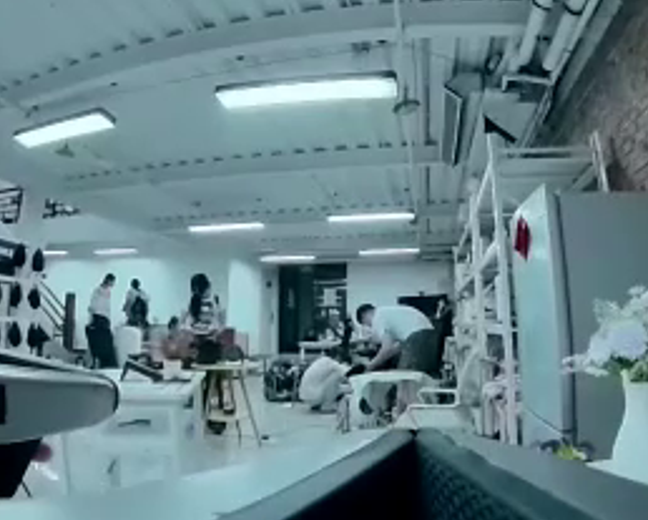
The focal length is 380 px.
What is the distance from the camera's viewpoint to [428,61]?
8.162 feet

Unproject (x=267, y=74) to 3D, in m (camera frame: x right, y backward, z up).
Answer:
(-0.478, -2.798, 1.423)

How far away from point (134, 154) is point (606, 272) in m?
4.75

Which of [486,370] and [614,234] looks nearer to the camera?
[614,234]

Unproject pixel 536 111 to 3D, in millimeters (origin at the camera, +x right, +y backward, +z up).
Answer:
(1458, -2267, 1057)

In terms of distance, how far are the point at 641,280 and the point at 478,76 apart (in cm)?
197.0

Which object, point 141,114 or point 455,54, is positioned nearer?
point 455,54

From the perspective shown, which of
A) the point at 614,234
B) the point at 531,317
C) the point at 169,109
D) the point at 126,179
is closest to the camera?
the point at 614,234

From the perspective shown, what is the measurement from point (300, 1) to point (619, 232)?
7.056 ft

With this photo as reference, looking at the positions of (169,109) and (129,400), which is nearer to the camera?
(129,400)

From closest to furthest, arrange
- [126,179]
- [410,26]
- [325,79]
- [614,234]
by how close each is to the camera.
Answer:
[614,234], [410,26], [325,79], [126,179]

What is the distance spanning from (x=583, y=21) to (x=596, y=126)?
607mm

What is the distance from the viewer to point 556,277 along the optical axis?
1.08 meters

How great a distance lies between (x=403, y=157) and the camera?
3.85 meters

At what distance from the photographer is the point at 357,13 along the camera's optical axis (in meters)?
2.02

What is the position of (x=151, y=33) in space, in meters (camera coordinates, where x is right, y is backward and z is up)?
(-1.249, -2.367, 1.519)

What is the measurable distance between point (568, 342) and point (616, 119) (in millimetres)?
1263

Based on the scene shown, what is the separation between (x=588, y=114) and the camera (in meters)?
1.76

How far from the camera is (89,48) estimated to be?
8.175 feet

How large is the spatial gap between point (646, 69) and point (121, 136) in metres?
4.49

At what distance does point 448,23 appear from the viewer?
185.0 cm

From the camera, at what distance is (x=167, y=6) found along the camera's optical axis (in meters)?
2.12

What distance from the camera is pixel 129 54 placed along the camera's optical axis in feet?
8.14
